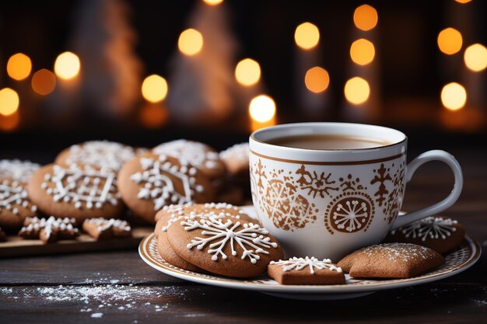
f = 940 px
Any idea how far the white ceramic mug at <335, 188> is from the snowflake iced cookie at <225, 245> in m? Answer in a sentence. Measured point to point, the white ceramic mug at <335, 188> and the snowflake iced cookie at <225, 245> are 0.071 meters apart.
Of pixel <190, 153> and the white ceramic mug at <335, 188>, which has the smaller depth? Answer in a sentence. Checking pixel <190, 153> against the white ceramic mug at <335, 188>, the one with less depth is the white ceramic mug at <335, 188>.
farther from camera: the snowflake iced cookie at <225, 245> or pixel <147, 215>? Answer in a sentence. For the snowflake iced cookie at <225, 245> versus pixel <147, 215>, the deeper object is pixel <147, 215>.
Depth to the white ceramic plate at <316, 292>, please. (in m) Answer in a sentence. Seen from the camera, the white ceramic plate at <316, 292> lies at a depth of 0.502 meters.
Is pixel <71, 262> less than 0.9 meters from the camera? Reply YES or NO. YES
